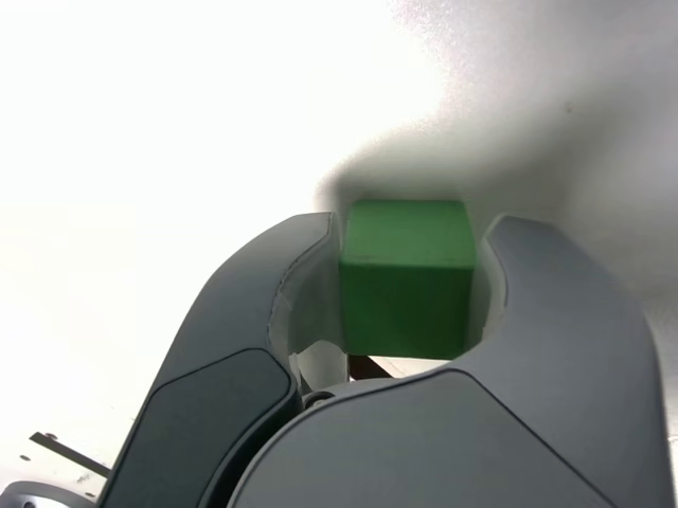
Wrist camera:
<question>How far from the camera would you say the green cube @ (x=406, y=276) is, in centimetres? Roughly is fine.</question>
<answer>11</answer>
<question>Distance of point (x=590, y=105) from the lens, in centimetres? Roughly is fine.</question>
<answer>12</answer>
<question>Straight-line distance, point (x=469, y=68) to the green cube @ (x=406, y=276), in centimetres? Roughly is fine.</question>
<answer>6</answer>
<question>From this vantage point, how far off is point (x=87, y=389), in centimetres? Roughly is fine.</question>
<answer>26</answer>
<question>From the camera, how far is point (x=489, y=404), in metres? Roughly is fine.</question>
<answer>0.06</answer>
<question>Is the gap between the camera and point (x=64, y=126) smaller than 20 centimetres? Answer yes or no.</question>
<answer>Yes</answer>
